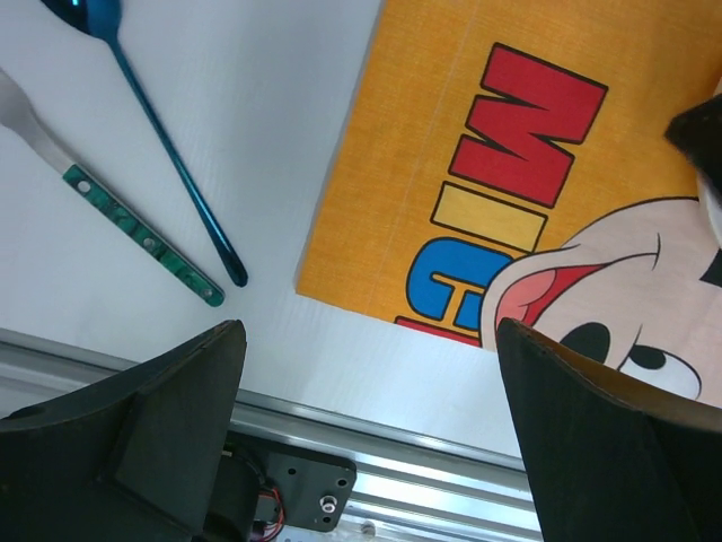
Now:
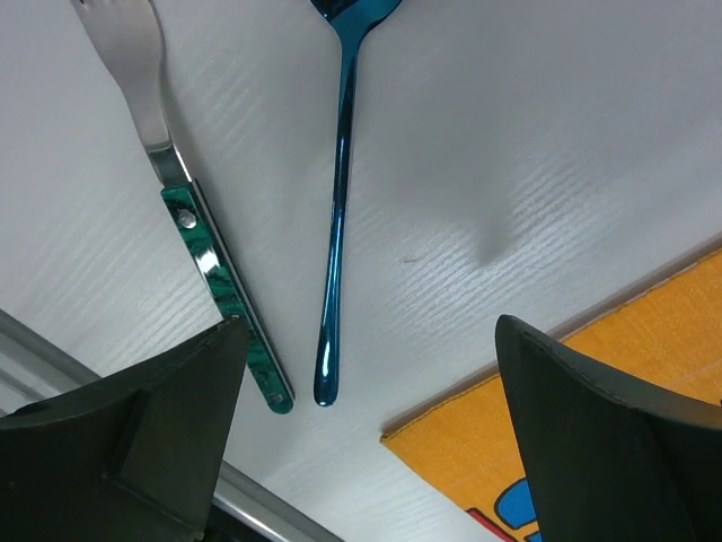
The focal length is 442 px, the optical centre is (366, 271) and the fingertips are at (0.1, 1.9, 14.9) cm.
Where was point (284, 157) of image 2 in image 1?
[118, 125]
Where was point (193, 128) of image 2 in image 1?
[65, 135]
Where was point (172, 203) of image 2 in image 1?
[71, 181]
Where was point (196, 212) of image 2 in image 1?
[87, 180]
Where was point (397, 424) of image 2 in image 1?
[300, 272]
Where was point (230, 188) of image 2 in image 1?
[102, 160]
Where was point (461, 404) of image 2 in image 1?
[322, 228]
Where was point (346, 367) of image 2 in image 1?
[238, 242]
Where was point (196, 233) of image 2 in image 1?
[93, 193]
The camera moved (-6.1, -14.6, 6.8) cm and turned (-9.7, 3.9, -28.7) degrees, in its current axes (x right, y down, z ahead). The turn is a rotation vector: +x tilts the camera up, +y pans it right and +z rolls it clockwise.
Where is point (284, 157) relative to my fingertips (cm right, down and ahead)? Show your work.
Same point in image 1: (118, 125)
Lens distortion: small
Without the rotation = (118, 125) rotated by (9.7, -3.9, 28.7) degrees = (187, -96)
Disparity in y = -96 - 157 = -253 px
Pixels from centre = -96 - 271 = -367 px
Depth = (focal length · move down - pixels from centre · move ahead) / disparity = (442 · (-14.6) - (-367) · 6.8) / (-253) = (-6453.2 - (-2495.6)) / (-253) = -3957.6 / (-253) = 15.6 cm
Right of the camera = (x - centre x) · depth / focal length = (284 - 366) · 15.6 / 442 = -2.9 cm
Down from the camera = (y - centre y) · depth / focal length = (157 - 271) · 15.6 / 442 = -4.0 cm
Offset = (right, down, depth) - fingertips = (-2.9, -4.0, 15.6) - (0.1, 1.9, 14.9) = (-3.0, -5.9, 0.7) cm
Between the fingers? no
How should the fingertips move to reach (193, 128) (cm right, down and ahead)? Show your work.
Same point in image 1: (65, 135)
Lens distortion: small
Without the rotation = (65, 135) rotated by (9.7, -3.9, 28.7) degrees = (126, -119)
Disparity in y = -119 - 128 = -247 px
Pixels from centre = -119 - 271 = -390 px
Depth = (focal length · move down - pixels from centre · move ahead) / disparity = (442 · (-14.6) - (-390) · 6.8) / (-247) = (-6453.2 - (-2652)) / (-247) = -3801.2 / (-247) = 15.4 cm
Right of the camera = (x - centre x) · depth / focal length = (193 - 366) · 15.4 / 442 = -6.0 cm
Down from the camera = (y - centre y) · depth / focal length = (128 - 271) · 15.4 / 442 = -5.0 cm
Offset = (right, down, depth) - fingertips = (-6.0, -5.0, 15.4) - (0.1, 1.9, 14.9) = (-6.1, -6.9, 0.5) cm
Between the fingers? no
